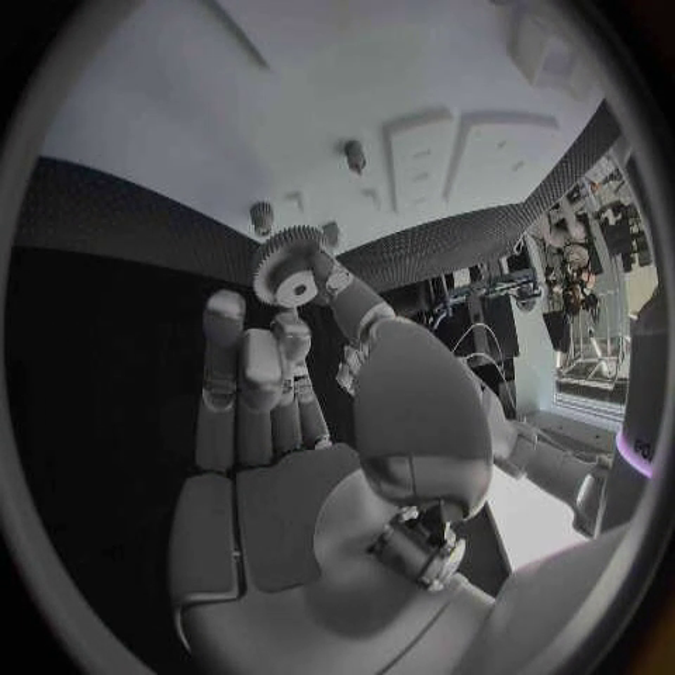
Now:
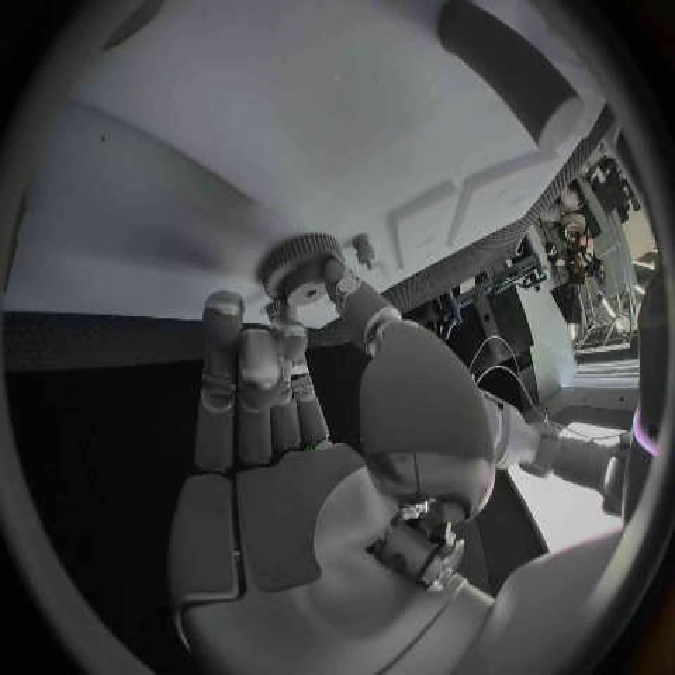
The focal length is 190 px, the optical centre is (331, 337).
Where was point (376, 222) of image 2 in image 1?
[369, 133]
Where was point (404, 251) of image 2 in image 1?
[398, 181]
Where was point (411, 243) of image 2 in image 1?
[405, 172]
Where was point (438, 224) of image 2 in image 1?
[434, 157]
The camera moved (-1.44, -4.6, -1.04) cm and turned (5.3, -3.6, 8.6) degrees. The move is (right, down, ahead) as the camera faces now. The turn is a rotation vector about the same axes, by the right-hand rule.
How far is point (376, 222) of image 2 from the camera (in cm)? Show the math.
In image 1: (369, 133)
Lens distortion: too large to triangulate
Depth ≈ 12.3 cm
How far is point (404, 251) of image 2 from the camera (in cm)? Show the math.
In image 1: (398, 181)
Lens distortion: too large to triangulate
Depth ≈ 16.2 cm
